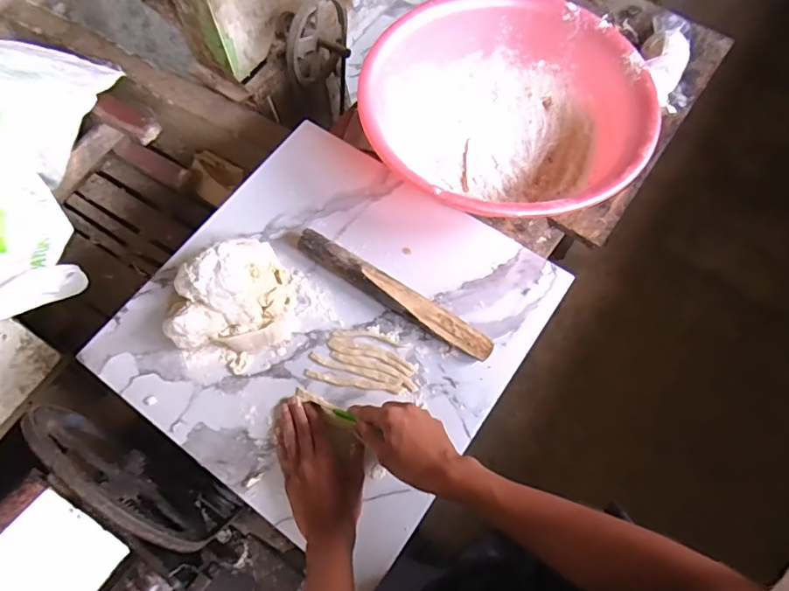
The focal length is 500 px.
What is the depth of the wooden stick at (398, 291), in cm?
68.5
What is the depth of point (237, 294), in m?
0.636
